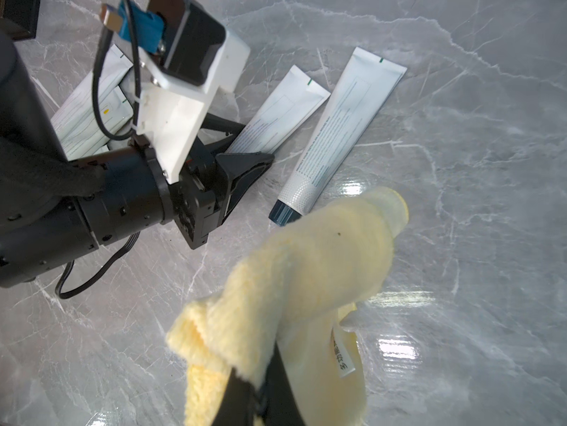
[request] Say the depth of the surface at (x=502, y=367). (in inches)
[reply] 8.0 inches from the camera.
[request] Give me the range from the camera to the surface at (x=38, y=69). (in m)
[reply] It's 0.322 metres away.
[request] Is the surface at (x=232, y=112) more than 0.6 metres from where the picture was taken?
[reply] no
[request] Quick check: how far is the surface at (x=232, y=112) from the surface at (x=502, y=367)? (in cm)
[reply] Looks like 31.4 centimetres.
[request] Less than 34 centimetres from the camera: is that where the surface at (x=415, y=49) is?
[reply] yes
